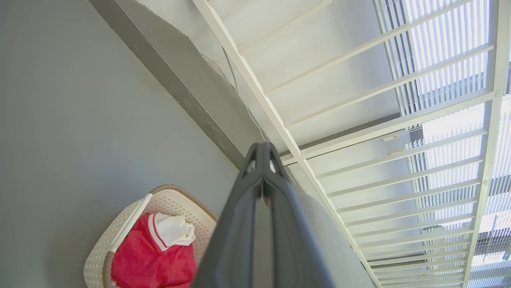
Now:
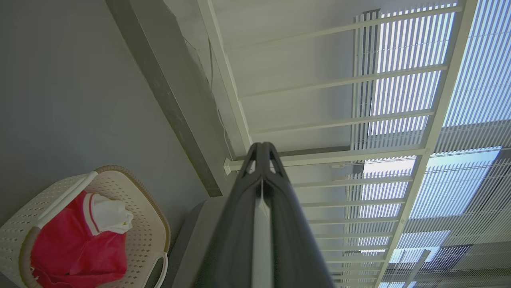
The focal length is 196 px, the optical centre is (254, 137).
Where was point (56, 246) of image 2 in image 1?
[133, 266]
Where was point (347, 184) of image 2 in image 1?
[407, 154]
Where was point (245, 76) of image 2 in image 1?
[266, 71]
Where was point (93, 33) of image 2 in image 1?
[122, 74]
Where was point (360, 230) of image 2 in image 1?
[435, 202]
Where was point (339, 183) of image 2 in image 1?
[397, 156]
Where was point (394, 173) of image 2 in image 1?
[462, 130]
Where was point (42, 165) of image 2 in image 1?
[108, 197]
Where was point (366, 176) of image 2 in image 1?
[428, 140]
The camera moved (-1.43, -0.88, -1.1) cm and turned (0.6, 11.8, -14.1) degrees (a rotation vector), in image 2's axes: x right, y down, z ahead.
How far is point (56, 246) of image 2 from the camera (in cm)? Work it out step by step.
Same point in image 1: (133, 266)
Lens distortion: too large to triangulate
Depth by eye ≈ 30.0 cm
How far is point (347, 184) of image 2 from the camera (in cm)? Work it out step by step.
Same point in image 1: (407, 154)
Lens distortion: small
With the camera's turn undone = (407, 154) rotated by (-0.6, -11.8, 14.1) degrees = (343, 182)
Shift in x = 343 - 347 = -4 px, too small to triangulate
Depth by eye ≈ 105.0 cm
